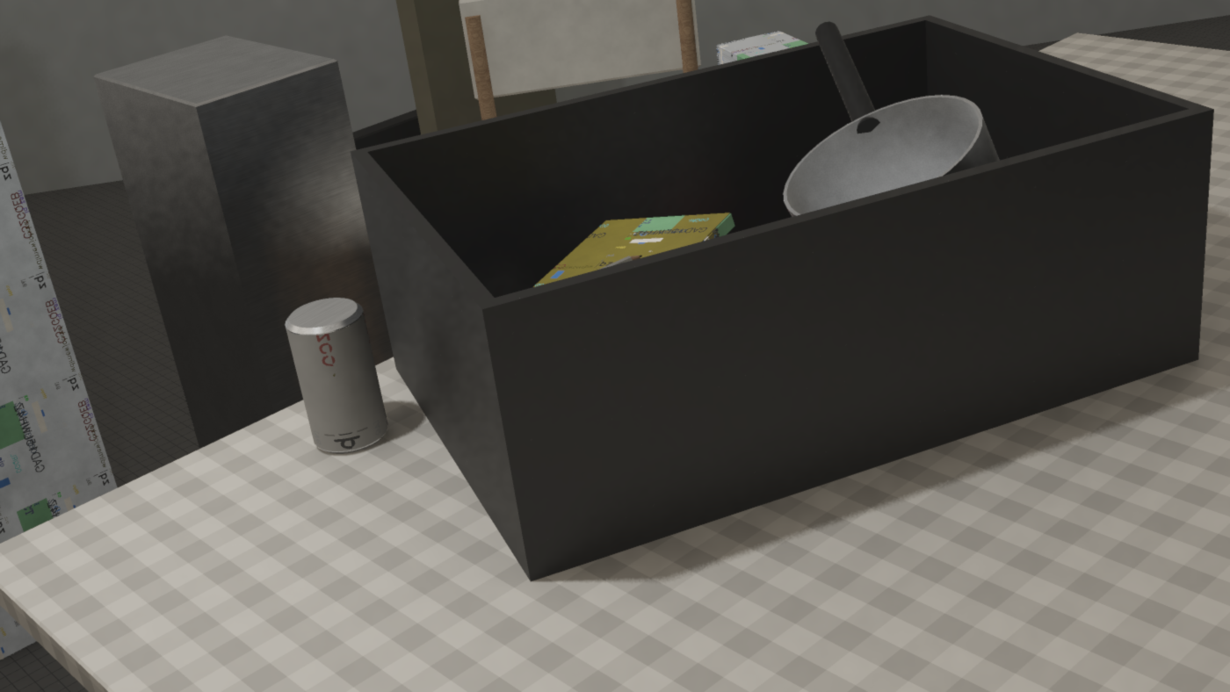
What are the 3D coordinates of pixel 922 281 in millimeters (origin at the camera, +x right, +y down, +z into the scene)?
(229, -48, 1100)

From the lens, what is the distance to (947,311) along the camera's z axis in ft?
3.67

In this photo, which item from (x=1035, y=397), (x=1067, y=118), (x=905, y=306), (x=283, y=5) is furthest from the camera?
(x=283, y=5)

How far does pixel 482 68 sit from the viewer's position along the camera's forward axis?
8.727ft

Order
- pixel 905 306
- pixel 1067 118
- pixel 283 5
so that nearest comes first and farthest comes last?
pixel 905 306
pixel 1067 118
pixel 283 5

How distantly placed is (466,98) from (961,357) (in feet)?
7.75

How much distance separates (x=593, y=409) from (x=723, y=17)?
3848 mm

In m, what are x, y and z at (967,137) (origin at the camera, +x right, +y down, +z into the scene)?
(0.292, -0.173, 1.220)

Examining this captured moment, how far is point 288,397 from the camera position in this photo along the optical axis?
2586 millimetres

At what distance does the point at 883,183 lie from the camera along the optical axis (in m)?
1.28

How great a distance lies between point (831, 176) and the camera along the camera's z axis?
1265 mm

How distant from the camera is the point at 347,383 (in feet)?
4.07

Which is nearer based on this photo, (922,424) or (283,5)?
(922,424)

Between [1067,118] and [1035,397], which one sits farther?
[1067,118]

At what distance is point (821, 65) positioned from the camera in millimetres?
1444

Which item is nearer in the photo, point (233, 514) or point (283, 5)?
point (233, 514)

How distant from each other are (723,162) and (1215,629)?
0.68 meters

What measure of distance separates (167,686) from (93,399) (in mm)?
2457

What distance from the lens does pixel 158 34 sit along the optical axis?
454.4cm

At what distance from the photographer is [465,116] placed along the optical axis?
11.032 feet

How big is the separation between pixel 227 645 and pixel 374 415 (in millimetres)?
280

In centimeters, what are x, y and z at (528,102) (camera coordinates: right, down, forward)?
(-20.4, -57.6, 347.8)

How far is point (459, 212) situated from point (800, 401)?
418 mm
